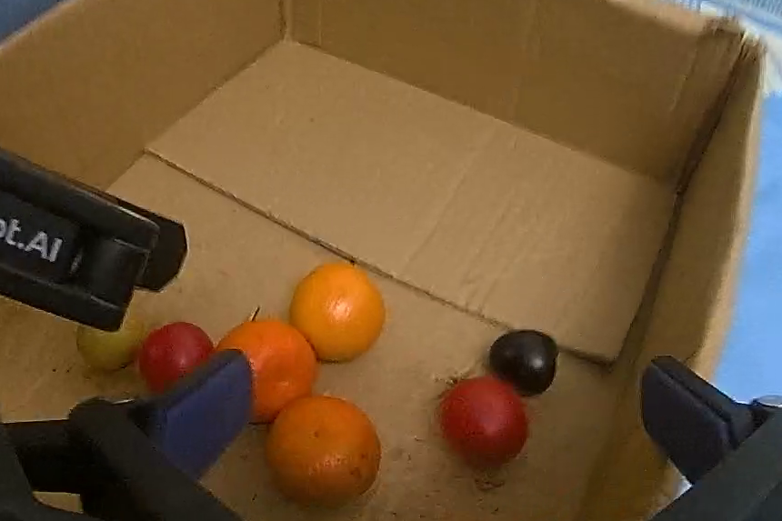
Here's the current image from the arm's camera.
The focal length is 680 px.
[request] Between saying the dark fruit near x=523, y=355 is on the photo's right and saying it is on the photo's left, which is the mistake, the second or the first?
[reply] the second
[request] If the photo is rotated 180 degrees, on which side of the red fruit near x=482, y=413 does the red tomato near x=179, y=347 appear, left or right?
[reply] right
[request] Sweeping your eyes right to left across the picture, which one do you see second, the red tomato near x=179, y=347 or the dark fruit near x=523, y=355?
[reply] the red tomato
